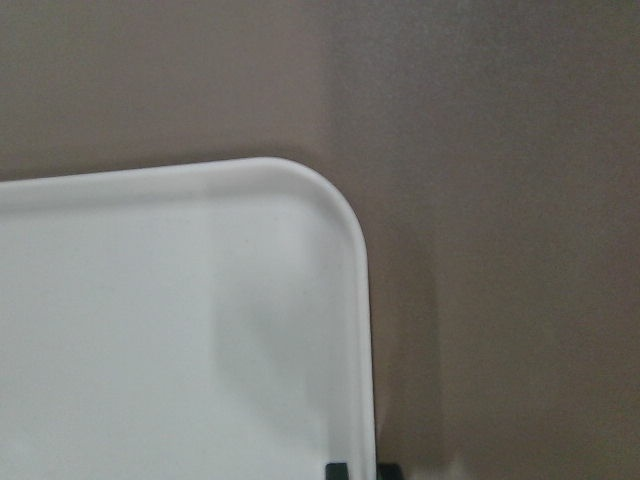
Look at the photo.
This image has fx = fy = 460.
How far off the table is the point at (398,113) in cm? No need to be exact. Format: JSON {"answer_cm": 0}
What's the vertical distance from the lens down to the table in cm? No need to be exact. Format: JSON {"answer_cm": 16}
